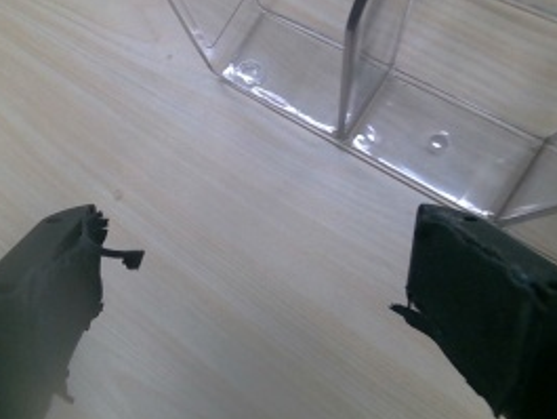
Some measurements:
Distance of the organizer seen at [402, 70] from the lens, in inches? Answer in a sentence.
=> The organizer seen at [402, 70] sits 9.4 inches from the camera.
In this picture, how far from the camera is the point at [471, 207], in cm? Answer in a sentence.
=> Measured from the camera, the point at [471, 207] is 22.7 centimetres away.
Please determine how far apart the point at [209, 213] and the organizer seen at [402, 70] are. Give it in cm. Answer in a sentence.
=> A straight line from the point at [209, 213] to the organizer seen at [402, 70] would be 12.2 centimetres long.
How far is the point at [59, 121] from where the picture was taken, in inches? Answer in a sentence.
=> The point at [59, 121] is at a depth of 10.3 inches.
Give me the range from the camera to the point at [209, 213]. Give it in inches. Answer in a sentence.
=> Seen from the camera, the point at [209, 213] lies at a depth of 9.6 inches.
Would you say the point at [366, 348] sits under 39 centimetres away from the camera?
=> Yes.
